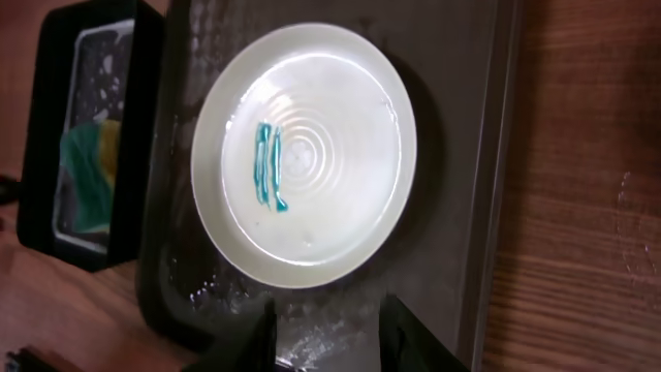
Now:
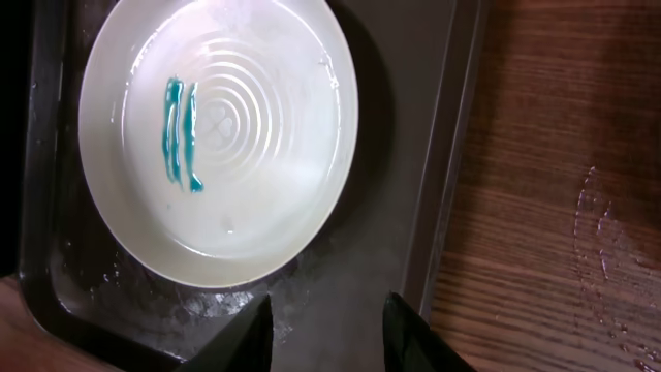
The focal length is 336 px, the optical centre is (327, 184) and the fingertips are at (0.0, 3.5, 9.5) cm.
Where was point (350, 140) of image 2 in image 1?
[411, 160]
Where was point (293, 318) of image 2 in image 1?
[365, 321]
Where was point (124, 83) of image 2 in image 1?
[224, 128]
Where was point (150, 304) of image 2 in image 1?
[240, 307]
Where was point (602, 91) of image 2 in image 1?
[626, 107]
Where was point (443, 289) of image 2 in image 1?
[499, 286]
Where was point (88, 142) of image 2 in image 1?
[197, 174]
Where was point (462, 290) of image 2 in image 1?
[517, 286]
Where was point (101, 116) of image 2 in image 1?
[207, 154]
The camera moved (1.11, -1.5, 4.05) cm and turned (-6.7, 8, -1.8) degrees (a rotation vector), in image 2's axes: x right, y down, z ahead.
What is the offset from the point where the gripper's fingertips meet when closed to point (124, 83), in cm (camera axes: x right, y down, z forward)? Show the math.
Match in image 1: (224, 128)
Lens distortion: small
With the camera's turn undone = (224, 128) rotated by (6.7, -8, 1.8) degrees = (169, 78)
Shift in x = 169 - 124 = 45 px
Pixels from centre = 169 - 327 = -158 px
Depth = (focal length * move right - pixels from centre * move ahead) / shift = (336 * 1.11 - (-158) * 4.05) / 45 = (372.96 - (-639.9)) / 45 = 1012.86 / 45 = 22.5 cm
Right of the camera ≈ -13.8 cm
Down from the camera ≈ -6.8 cm
From the fingertips = (right, down, depth) - fingertips = (-13.8, -6.8, 22.5) - (0.0, 3.5, 9.5) = (-13.8, -10.3, 13.0) cm
Would the fingertips close on that exact spot? no
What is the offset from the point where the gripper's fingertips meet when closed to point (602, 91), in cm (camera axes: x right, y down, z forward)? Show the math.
Match in image 1: (626, 107)
Lens distortion: small
With the camera's turn undone = (626, 107) rotated by (6.7, -8, 1.8) degrees = (561, 83)
Shift in x = 561 - 602 = -41 px
Pixels from centre = 561 - 327 = 234 px
Depth = (focal length * move right - pixels from centre * move ahead) / shift = (336 * 1.11 - 234 * 4.05) / (-41) = (372.96 - 947.7) / (-41) = -574.74 / (-41) = 14.0 cm
Right of the camera = (x - centre x) * depth / focal length = (602 - 327) * 14.0 / 336 = 11.5 cm
Down from the camera = (y - centre y) * depth / focal length = (91 - 184) * 14.0 / 336 = -3.9 cm
From the fingertips = (right, down, depth) - fingertips = (11.5, -3.9, 14.0) - (0.0, 3.5, 9.5) = (11.5, -7.4, 4.5) cm
Would the fingertips close on that exact spot? no
